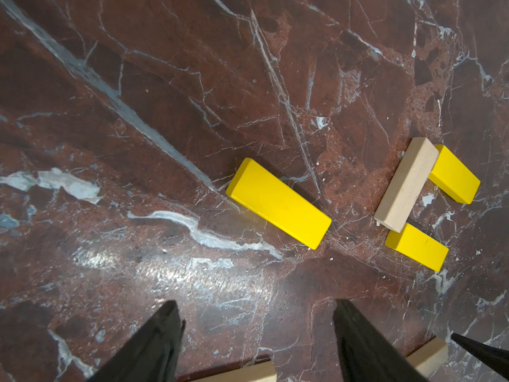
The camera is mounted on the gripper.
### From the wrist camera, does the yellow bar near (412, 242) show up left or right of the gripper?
Confirmed: right.

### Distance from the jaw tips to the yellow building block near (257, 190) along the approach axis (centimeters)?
Estimated 7.7 cm.

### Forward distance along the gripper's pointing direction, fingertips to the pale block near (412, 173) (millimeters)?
About 135 mm.

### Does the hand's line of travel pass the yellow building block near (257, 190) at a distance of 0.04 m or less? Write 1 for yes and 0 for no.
1

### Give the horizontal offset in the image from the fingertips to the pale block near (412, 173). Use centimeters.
Roughly 15.4 cm right.

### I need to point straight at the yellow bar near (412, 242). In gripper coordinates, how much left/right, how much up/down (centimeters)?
It's 16.8 cm right and 6.4 cm down.

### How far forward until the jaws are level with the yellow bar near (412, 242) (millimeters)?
About 120 mm, forward only.

